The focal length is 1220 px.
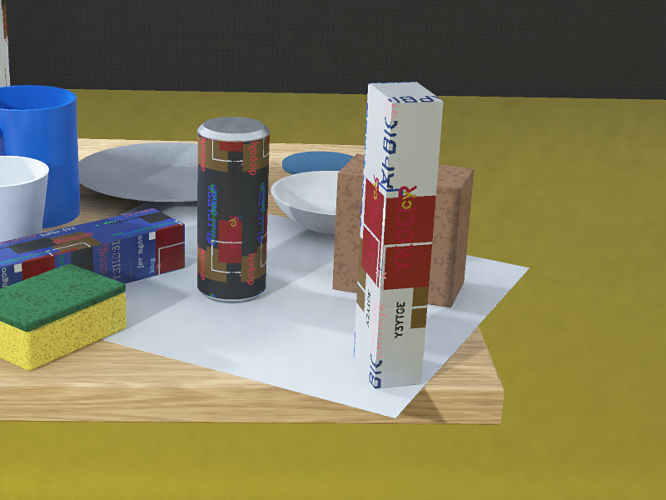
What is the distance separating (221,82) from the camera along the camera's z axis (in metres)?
4.11

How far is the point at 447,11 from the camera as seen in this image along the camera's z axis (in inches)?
160.96

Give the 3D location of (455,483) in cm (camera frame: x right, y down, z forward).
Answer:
(19.2, 36.5, 191.1)

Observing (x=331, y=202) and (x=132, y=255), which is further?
(x=331, y=202)

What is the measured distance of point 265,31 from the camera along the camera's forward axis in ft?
13.30

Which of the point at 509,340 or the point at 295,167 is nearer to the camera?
the point at 295,167

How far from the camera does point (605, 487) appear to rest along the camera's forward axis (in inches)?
75.63

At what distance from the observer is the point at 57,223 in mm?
1068

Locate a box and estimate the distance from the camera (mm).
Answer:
(396, 232), 773 mm

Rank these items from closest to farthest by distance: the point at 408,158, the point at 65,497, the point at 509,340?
the point at 408,158 < the point at 65,497 < the point at 509,340

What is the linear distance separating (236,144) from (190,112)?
3.02 meters

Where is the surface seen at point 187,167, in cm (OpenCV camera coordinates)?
(-14.6, -8.3, 122.4)

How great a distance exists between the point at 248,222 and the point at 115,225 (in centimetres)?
12.5

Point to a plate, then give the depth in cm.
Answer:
[144,172], 120.1 cm

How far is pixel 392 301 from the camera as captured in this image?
2.593ft

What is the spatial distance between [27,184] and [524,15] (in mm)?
3390

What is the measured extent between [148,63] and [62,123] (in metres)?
3.08

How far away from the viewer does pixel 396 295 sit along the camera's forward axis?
2.590 ft

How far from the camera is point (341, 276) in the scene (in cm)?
95.7
